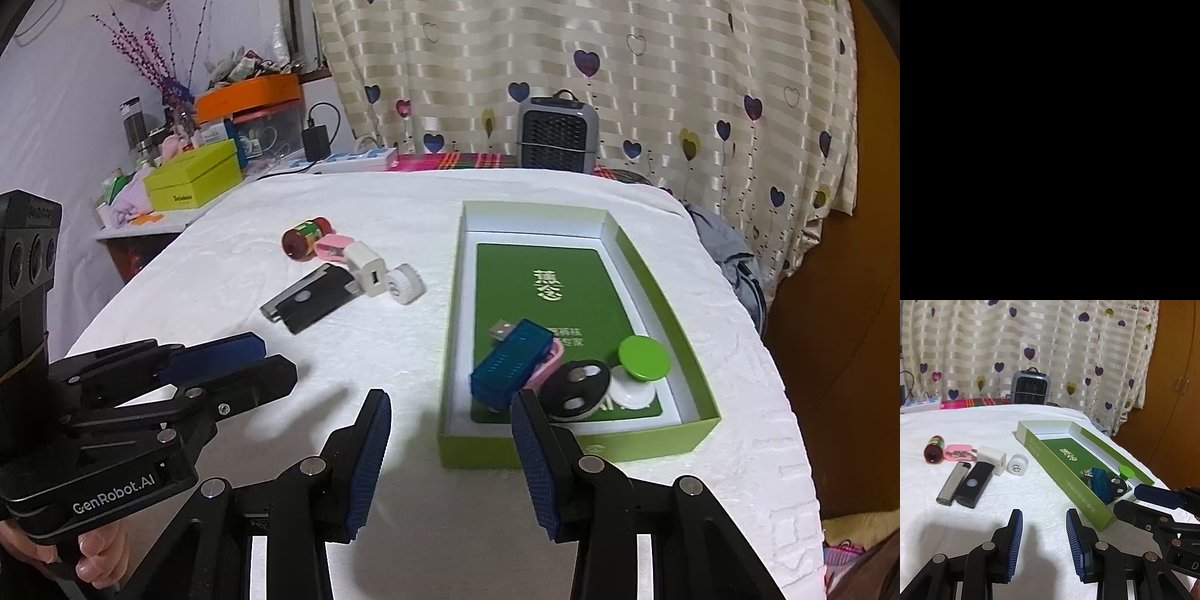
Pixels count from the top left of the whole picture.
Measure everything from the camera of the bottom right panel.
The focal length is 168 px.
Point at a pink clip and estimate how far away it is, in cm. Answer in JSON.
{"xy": [958, 452], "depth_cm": 23.3}
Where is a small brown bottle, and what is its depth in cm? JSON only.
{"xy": [934, 449], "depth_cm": 20.4}
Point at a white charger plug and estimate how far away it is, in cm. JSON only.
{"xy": [992, 458], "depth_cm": 22.0}
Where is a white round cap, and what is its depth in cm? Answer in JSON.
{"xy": [1017, 465], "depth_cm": 23.4}
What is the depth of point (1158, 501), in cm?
14.6
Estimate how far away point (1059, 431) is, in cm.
38.3
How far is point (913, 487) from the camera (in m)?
0.175
